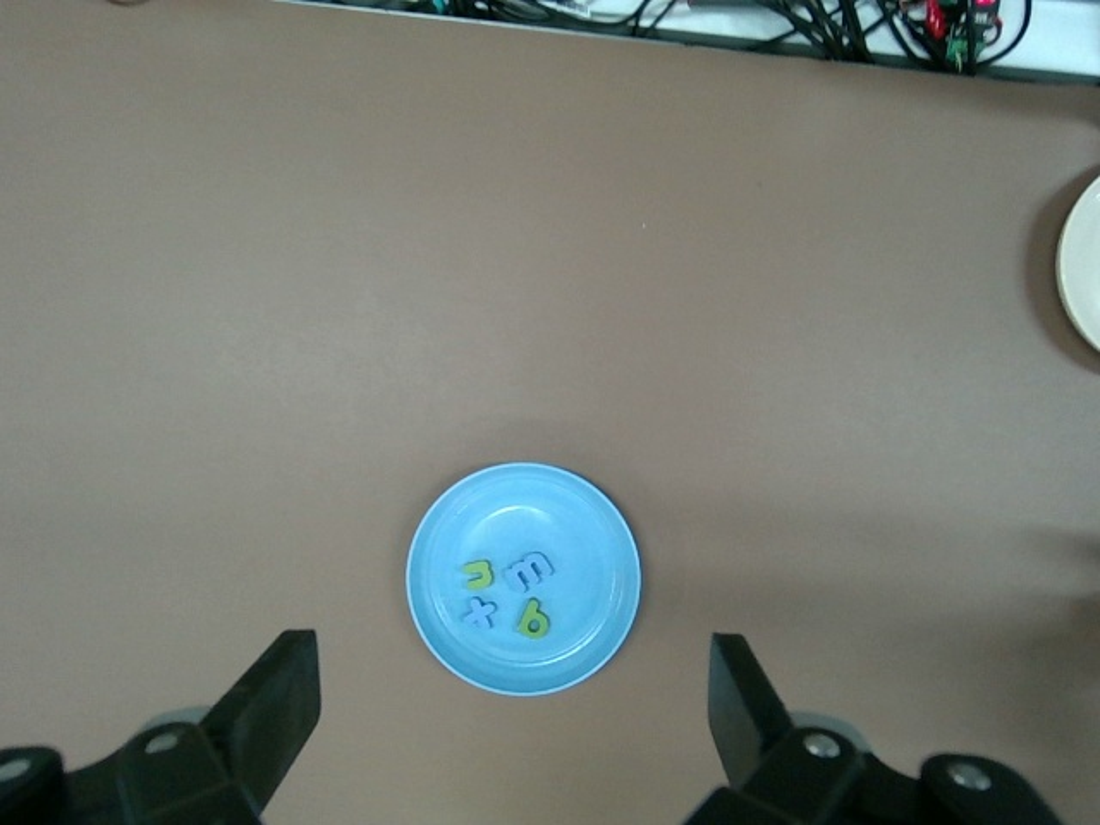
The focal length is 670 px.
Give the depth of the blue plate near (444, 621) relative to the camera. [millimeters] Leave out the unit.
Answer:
584
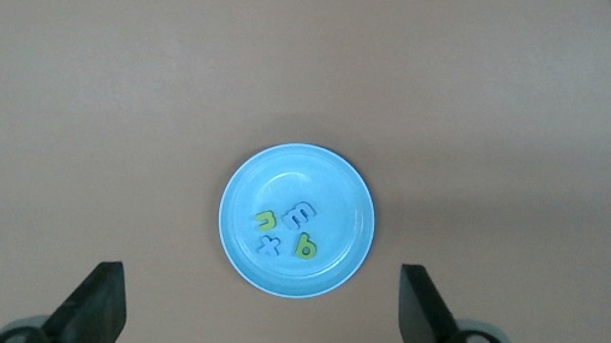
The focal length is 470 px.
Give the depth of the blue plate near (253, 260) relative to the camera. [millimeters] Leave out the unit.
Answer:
615
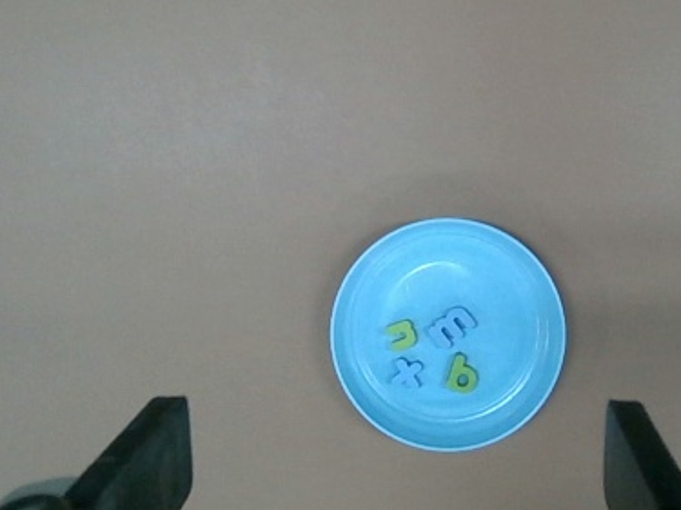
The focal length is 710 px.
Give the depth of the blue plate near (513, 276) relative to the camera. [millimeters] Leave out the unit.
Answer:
615
